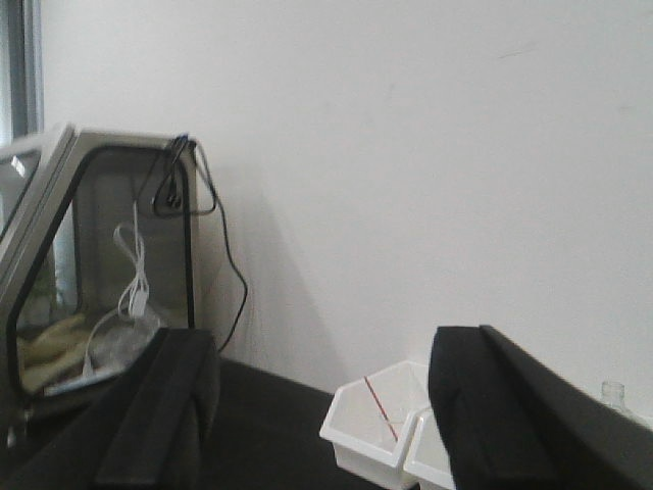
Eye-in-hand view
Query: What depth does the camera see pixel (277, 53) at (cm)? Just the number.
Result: 116.8
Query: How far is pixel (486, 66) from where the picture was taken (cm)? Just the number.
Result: 81.0
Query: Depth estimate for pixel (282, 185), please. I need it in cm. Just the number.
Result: 119.0
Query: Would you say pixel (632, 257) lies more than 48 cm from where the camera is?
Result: Yes.
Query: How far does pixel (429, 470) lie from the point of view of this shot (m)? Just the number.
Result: 0.666
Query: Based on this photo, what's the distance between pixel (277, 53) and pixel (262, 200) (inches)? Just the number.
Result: 13.8
